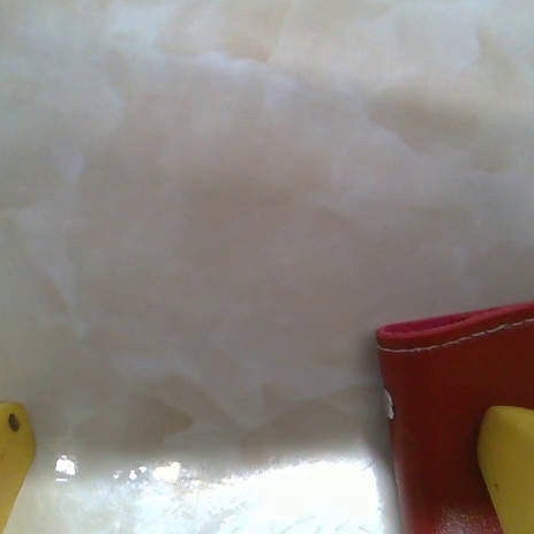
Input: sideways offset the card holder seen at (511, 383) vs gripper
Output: Should be 5.3 cm to the right.
